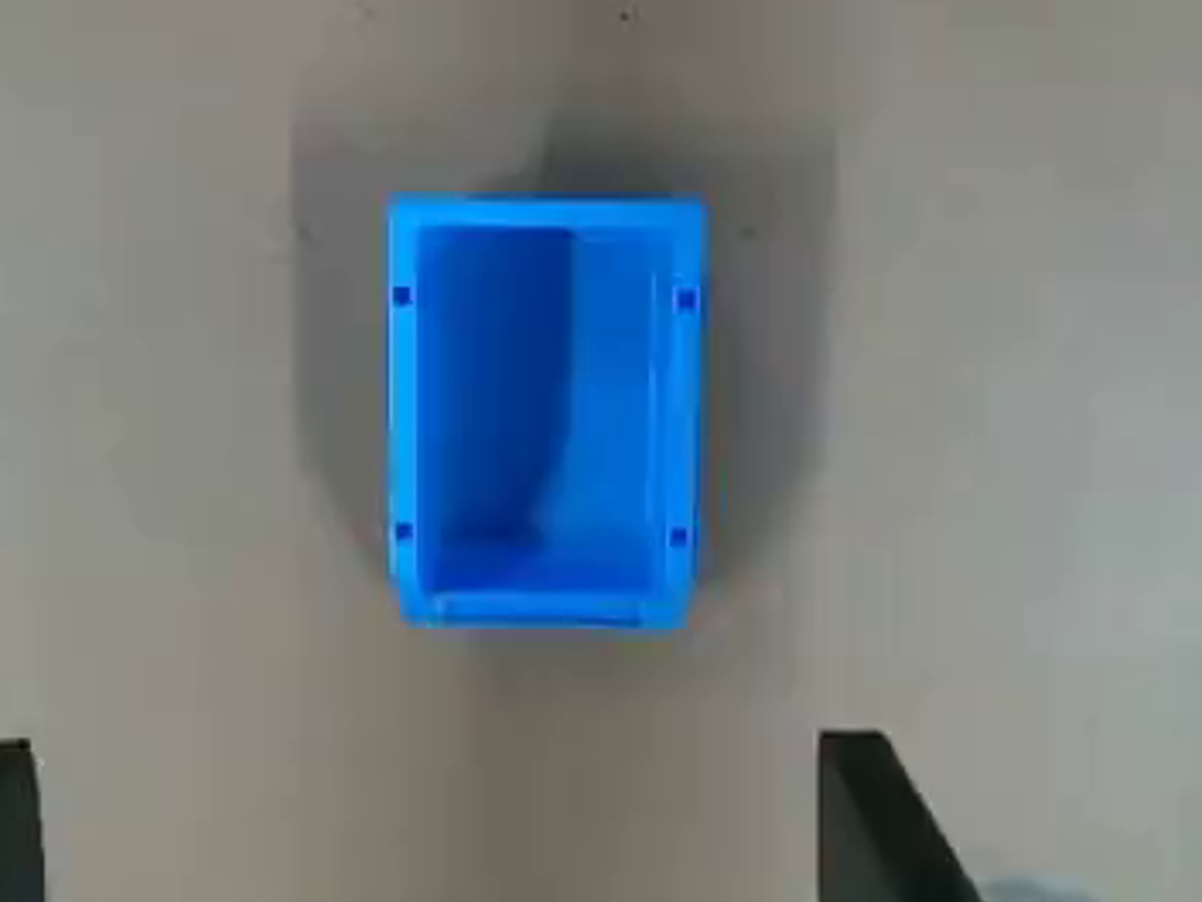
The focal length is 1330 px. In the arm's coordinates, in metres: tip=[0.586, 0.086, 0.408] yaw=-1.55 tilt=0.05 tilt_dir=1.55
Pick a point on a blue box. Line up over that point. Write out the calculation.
Blue box: pixel (544, 316)
Spot straight below the gripper: (547, 301)
Gap right in the picture ≈ -0.002 m
Gap up in the picture ≈ -0.007 m
Picture right, in the arm's axes = (cos(yaw), sin(yaw)) = (cos(-1.55), sin(-1.55)) = (0.021, -1.000)
Picture up, in the arm's axes = (-sin(yaw), cos(yaw)) = (1.000, 0.021)
Move = gap right × picture right + gap up × picture up = -0.002 × (0.021, -1.000) + (-0.007) × (1.000, 0.021) = (-0.007, 0.002) m
Target = tip + move = (0.586, 0.086) + (-0.007, 0.002) = (0.579, 0.088) m
Length of the move = √((-0.007)² + 0.002²) = 0.007 m
Lined up before the move (within 0.02 m)? 0.007 < 0.02, so yes
